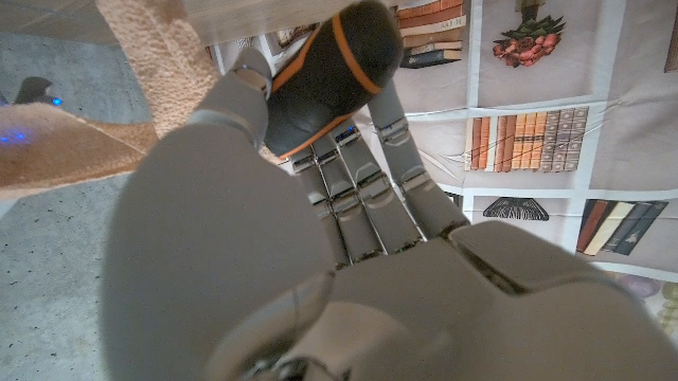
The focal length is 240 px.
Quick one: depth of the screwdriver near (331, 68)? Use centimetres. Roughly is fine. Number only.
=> 10
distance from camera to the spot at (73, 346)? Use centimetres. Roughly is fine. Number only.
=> 64
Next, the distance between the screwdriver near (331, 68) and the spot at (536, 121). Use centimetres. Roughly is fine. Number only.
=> 52
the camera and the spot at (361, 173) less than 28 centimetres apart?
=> yes
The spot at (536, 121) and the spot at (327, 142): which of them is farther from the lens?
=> spot at (536, 121)
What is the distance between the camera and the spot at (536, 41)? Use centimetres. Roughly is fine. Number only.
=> 41
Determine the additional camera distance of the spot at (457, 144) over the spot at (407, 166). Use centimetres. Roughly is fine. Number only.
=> 39
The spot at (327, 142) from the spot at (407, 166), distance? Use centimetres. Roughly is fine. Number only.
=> 5
